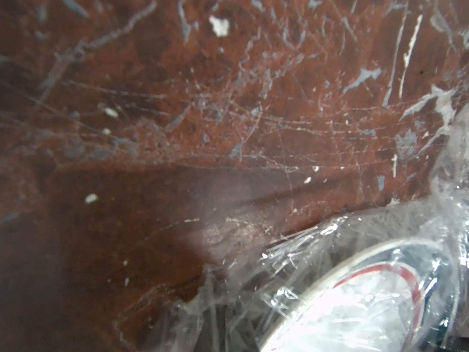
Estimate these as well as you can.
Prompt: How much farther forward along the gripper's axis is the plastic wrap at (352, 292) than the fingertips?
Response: 1.9 cm

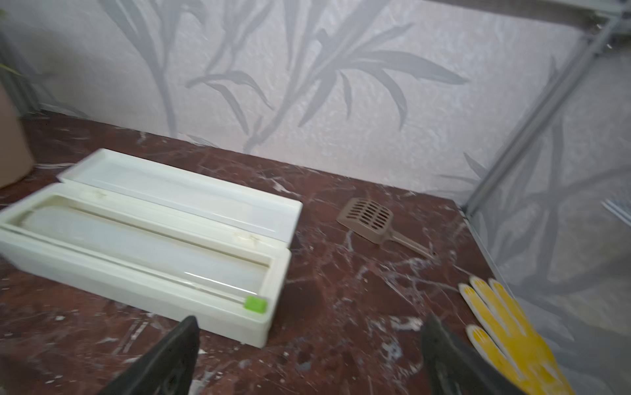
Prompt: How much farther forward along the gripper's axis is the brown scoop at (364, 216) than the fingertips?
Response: 31.8 cm

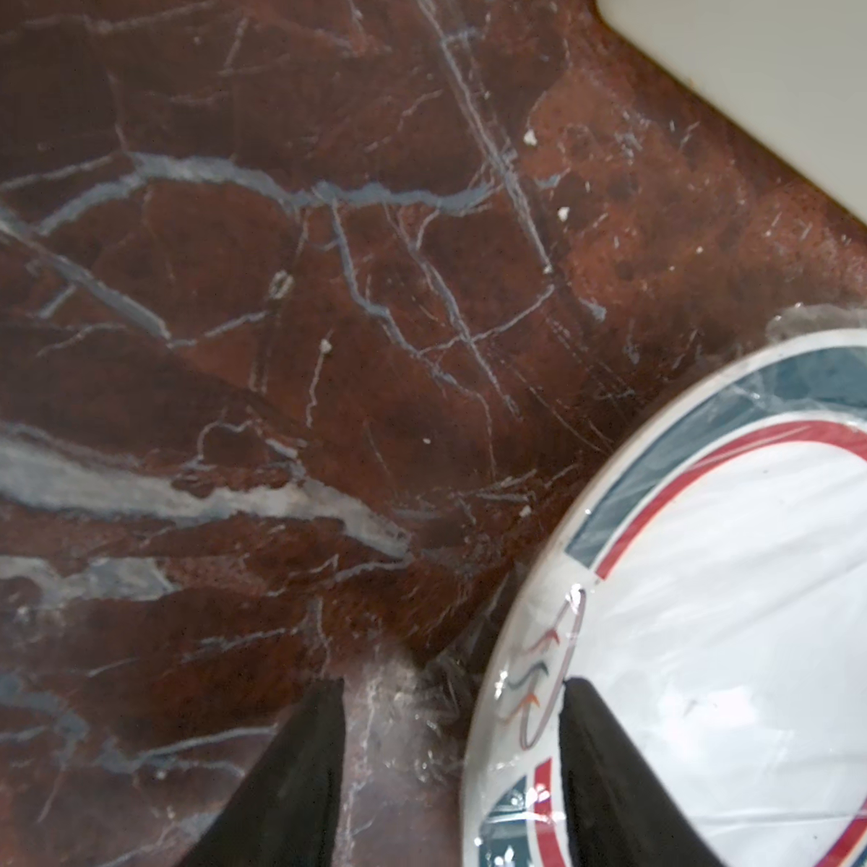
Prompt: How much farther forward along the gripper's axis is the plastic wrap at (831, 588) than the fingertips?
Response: 3.8 cm

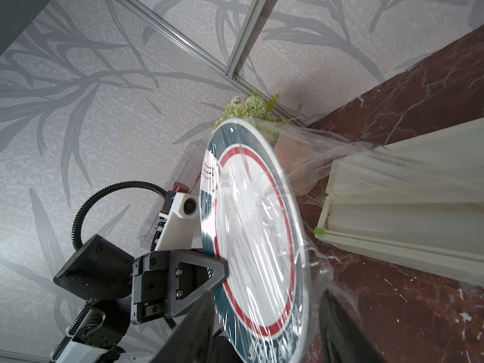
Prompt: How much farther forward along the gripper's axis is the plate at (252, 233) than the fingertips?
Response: 6.2 cm

